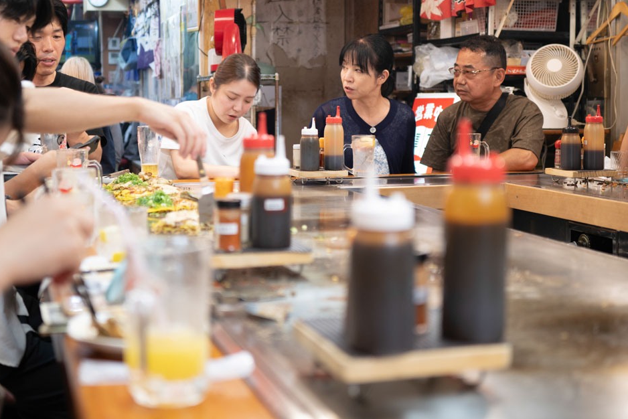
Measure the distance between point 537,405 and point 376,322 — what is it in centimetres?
23

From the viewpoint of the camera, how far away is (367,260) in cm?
104

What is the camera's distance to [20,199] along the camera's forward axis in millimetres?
3308

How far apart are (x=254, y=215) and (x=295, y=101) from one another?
819cm

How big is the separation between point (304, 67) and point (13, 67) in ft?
27.8

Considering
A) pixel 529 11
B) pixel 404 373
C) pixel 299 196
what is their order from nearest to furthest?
pixel 404 373 → pixel 299 196 → pixel 529 11

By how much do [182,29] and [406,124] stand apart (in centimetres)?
458

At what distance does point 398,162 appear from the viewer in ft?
17.3

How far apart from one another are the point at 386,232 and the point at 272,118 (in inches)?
315

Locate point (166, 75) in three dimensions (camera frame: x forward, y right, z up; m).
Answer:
(10.19, -1.89, 1.71)

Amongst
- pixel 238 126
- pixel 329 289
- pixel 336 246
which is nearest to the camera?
pixel 329 289

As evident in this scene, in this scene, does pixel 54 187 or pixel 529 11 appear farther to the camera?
pixel 529 11

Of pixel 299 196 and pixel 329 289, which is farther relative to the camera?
pixel 299 196

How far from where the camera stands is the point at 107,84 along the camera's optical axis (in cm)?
1498

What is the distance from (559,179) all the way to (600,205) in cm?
87

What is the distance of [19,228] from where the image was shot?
1.11 metres

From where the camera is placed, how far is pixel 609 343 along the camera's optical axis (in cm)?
133

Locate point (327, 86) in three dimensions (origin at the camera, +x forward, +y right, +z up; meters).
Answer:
(9.96, 0.16, 1.53)

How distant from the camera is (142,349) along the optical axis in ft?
3.57

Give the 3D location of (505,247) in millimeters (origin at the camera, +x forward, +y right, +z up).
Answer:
(1092, 253, -49)

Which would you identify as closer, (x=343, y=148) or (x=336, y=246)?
(x=336, y=246)

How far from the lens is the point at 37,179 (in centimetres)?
325

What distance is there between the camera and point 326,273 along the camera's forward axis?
1.80 meters
